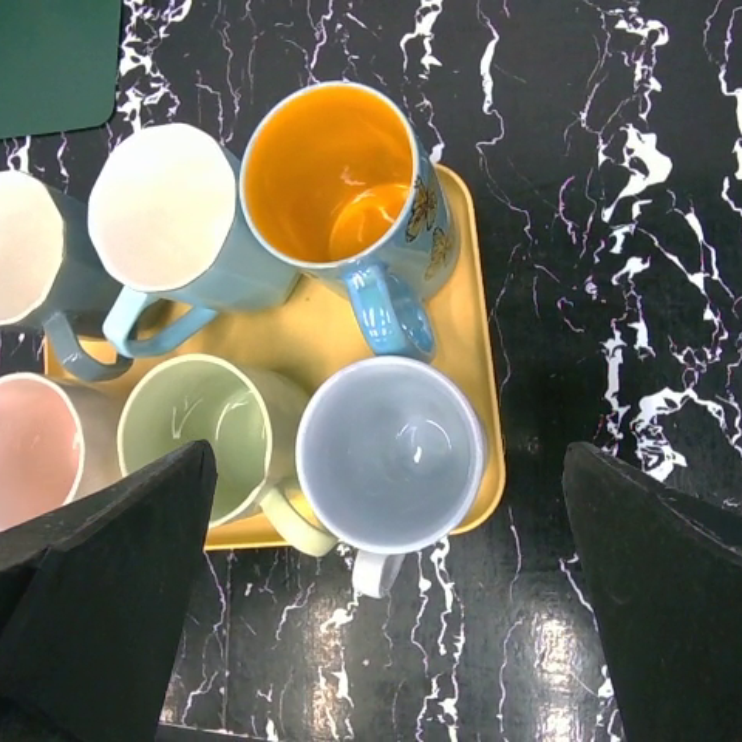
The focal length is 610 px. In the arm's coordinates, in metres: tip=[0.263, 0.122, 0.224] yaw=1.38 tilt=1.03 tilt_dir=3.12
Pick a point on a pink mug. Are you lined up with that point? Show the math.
Pink mug: pixel (36, 436)
Spot straight below the gripper: (466, 456)
Gap right in the image ≈ -0.254 m
Gap up in the image ≈ 0.013 m
Image right, in the arm's axes = (cos(yaw), sin(yaw)) = (cos(1.38), sin(1.38)) = (0.190, 0.982)
Image up, in the arm's axes = (-sin(yaw), cos(yaw)) = (-0.982, 0.190)
Move = gap right × image right + gap up × image up = -0.254 × (0.190, 0.982) + 0.013 × (-0.982, 0.190) = (-0.061, -0.247) m
Goal = tip + move = (0.263, 0.122) + (-0.061, -0.247) = (0.202, -0.125) m
Length of the move = √((-0.061)² + (-0.247)²) = 0.254 m
Lined up (within 0.02 m)? 0.254 ≥ 0.02, so no
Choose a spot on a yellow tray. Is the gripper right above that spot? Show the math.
Yellow tray: pixel (303, 339)
Spot straight below the gripper: (466, 456)
Gap right in the image ≈ -0.115 m
Gap up in the image ≈ 0.075 m
Image right, in the arm's axes = (cos(yaw), sin(yaw)) = (cos(1.38), sin(1.38)) = (0.190, 0.982)
Image up, in the arm's axes = (-sin(yaw), cos(yaw)) = (-0.982, 0.190)
Move = gap right × image right + gap up × image up = -0.115 × (0.190, 0.982) + 0.075 × (-0.982, 0.190) = (-0.096, -0.099) m
Goal = tip + move = (0.263, 0.122) + (-0.096, -0.099) = (0.167, 0.023) m
Length of the move = √((-0.096)² + (-0.099)²) = 0.138 m
Lined up (within 0.02 m)? 0.138 ≥ 0.02, so no
